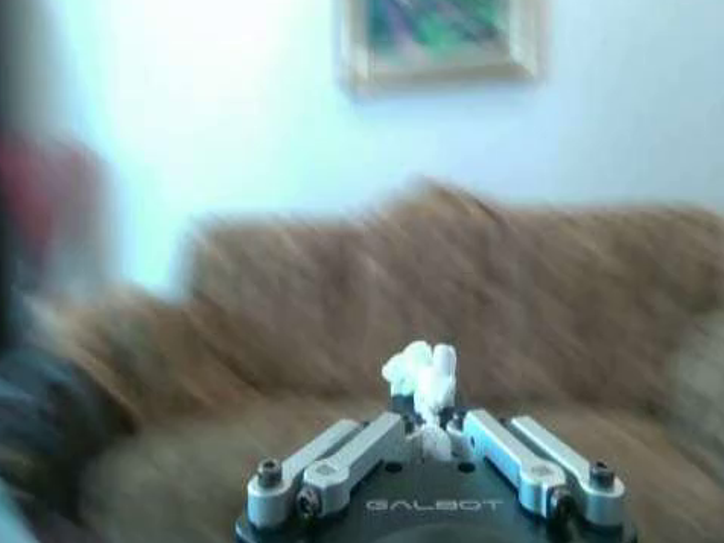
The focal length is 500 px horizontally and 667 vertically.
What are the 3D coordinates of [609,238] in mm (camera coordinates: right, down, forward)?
(827, -84, 1602)

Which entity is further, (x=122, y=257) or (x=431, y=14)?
(x=122, y=257)

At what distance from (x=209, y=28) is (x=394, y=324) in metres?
1.406

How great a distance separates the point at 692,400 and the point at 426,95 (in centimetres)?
128.5

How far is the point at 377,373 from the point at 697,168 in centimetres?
133.7

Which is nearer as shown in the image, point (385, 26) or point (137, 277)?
point (385, 26)

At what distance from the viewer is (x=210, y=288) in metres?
2.016

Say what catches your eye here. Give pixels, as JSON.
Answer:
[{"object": "white tissue", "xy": [422, 381]}]

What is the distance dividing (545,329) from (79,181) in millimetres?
2225

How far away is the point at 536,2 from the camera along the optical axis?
6.298 ft

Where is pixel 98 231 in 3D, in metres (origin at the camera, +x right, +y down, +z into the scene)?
(-1.310, -0.151, 2.542)

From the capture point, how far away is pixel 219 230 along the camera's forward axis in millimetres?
2052

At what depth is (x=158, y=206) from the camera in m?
2.440

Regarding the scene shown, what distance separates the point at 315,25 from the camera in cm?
218.6

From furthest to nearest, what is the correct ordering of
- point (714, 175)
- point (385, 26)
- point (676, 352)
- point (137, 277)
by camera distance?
point (137, 277)
point (385, 26)
point (714, 175)
point (676, 352)

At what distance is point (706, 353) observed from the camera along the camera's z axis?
1389 mm

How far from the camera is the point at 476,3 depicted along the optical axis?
197.4 centimetres

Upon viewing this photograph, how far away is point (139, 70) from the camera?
2444mm
